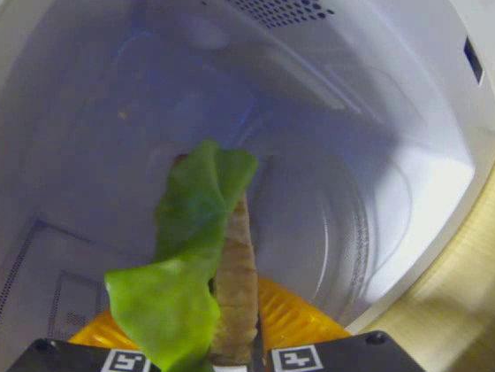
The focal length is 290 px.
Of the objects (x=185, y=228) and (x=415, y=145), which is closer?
(x=185, y=228)

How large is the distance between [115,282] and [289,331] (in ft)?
0.206

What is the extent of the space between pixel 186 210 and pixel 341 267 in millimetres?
106

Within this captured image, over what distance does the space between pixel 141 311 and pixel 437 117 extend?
0.135 meters

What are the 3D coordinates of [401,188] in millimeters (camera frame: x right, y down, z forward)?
(89, 4, 145)

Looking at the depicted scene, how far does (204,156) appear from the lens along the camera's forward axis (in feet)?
0.357

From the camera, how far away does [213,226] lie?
96 millimetres

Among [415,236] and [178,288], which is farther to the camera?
[415,236]

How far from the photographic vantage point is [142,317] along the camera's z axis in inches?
2.63

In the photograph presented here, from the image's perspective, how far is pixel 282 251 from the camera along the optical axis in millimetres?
186

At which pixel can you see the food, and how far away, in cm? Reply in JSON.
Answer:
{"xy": [202, 263], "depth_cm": 8.7}

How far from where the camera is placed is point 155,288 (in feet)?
0.237

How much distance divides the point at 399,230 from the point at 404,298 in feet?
0.216

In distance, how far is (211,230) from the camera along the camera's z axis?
95 mm

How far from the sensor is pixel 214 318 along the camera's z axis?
82 millimetres

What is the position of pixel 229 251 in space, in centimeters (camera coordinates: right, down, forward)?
(-0.6, 2.9, 10.8)

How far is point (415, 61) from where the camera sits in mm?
75

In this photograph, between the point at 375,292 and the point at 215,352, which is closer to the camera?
the point at 215,352
